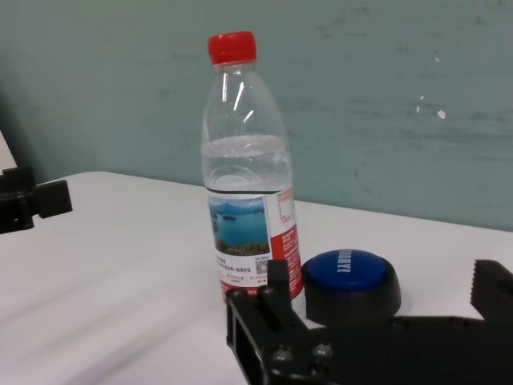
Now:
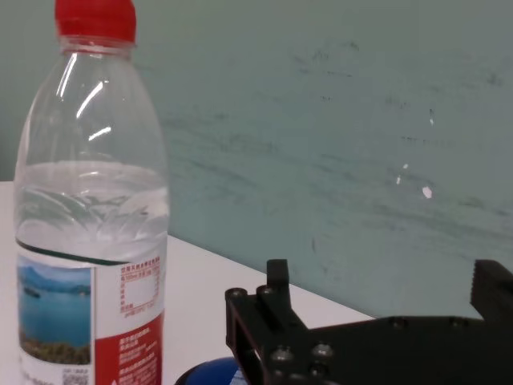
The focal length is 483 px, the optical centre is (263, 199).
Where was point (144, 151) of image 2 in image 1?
[274, 124]
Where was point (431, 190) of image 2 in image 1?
[445, 112]
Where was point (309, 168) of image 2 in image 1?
[344, 114]
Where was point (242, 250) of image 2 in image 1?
[298, 191]
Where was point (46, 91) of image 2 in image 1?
[213, 99]
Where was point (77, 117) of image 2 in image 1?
[234, 110]
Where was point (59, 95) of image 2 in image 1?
[223, 100]
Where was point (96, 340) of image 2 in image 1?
[271, 238]
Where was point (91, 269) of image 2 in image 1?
[263, 197]
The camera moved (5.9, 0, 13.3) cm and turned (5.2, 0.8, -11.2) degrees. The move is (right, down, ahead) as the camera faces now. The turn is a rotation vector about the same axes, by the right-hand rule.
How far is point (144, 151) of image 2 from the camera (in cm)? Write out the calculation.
Same point in image 1: (274, 124)
Lens distortion: small
Without the rotation = (274, 124) rotated by (-5.2, -0.8, 11.2) degrees = (277, 171)
Shift in x = 277 − 144 = 133 px
Pixels from centre = 277 − 263 = 14 px
Depth = (focal length × move right − pixels from centre × move ahead) ÷ shift = (483 × 5.9 − 14 × 13.3) ÷ 133 = (2849.7 − 186.2) ÷ 133 = 2663.5 ÷ 133 = 20.0 cm
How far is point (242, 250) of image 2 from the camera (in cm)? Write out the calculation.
Same point in image 1: (298, 191)
Lens distortion: small
Without the rotation = (298, 191) rotated by (-5.2, -0.8, 11.2) degrees = (288, 241)
Shift in x = 288 − 242 = 46 px
Pixels from centre = 288 − 263 = 25 px
Depth = (focal length × move right − pixels from centre × move ahead) ÷ shift = (483 × 5.9 − 25 × 13.3) ÷ 46 = (2849.7 − 332.5) ÷ 46 = 2517.2 ÷ 46 = 54.7 cm
